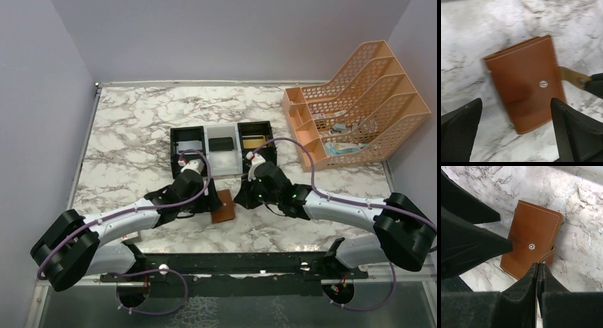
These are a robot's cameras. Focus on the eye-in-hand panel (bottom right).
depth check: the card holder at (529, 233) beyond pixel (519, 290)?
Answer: yes
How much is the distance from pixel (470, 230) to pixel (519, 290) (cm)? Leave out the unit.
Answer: 8.4
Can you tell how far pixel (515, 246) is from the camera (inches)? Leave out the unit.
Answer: 8.2
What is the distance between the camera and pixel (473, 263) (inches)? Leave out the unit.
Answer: 6.5
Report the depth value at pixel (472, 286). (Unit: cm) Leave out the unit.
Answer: 29.6
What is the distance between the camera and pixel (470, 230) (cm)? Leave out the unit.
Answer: 14.0
